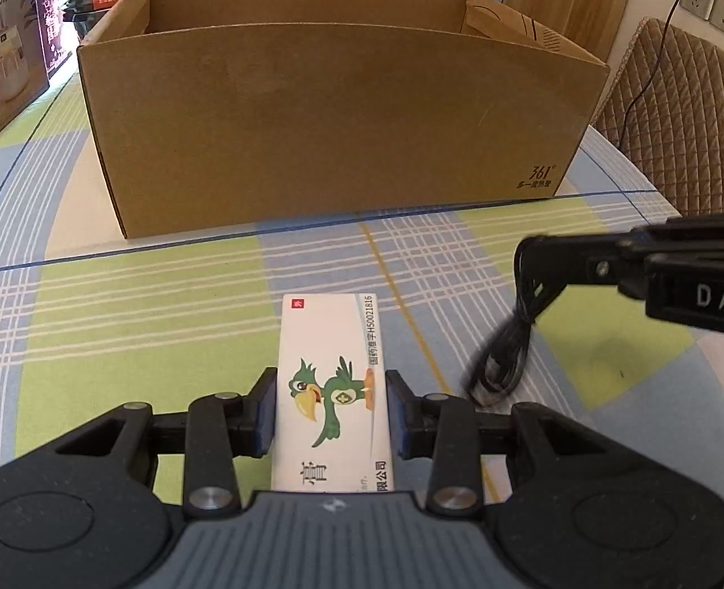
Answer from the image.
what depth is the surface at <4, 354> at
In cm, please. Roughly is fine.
17cm
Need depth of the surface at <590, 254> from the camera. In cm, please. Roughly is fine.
14cm
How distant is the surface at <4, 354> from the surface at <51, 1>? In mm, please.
455mm
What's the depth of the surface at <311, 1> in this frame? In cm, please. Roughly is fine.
32cm
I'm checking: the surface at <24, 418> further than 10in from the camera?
No
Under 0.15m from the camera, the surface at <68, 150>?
No
